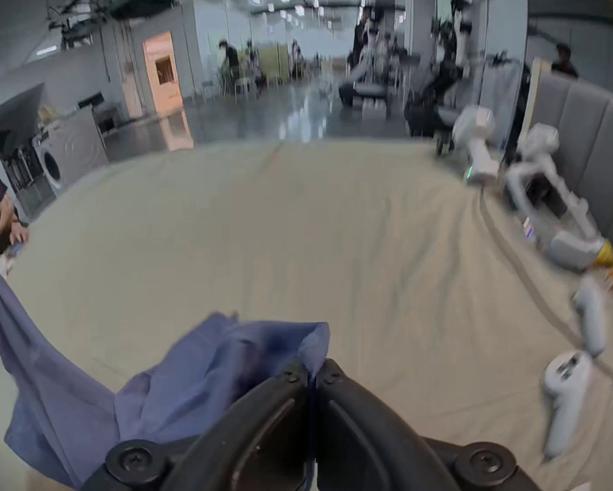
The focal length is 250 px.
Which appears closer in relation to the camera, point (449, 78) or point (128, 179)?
point (128, 179)

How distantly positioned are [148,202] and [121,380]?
47.0cm

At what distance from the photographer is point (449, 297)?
0.303 metres

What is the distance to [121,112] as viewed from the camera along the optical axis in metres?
4.942

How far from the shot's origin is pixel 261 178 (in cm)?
59.4

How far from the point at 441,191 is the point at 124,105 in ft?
25.481

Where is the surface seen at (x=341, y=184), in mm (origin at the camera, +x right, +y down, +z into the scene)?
(78, -137, 544)

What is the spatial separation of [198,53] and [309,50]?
111.14 inches

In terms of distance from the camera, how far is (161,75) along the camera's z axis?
5.101 metres

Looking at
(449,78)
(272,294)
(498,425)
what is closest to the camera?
(498,425)

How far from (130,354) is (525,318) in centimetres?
55.7

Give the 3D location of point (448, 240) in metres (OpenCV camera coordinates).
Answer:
(0.245, -0.011, 0.386)

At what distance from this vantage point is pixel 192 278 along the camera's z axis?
360 millimetres

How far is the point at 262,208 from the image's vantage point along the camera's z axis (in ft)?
1.601

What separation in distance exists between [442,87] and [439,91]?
0.181 ft

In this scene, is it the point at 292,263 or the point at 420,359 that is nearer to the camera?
the point at 420,359

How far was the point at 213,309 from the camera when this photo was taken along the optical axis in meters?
0.315

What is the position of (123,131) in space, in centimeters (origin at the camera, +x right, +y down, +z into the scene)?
(-457.8, -286.0, 471.2)

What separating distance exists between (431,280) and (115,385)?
460 millimetres

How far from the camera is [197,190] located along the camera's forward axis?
57.5cm

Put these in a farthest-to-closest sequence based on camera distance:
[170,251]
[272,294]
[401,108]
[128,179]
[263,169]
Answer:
[401,108]
[128,179]
[263,169]
[170,251]
[272,294]

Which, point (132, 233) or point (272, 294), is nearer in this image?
point (272, 294)

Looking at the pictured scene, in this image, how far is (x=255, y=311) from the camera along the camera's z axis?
0.312 metres
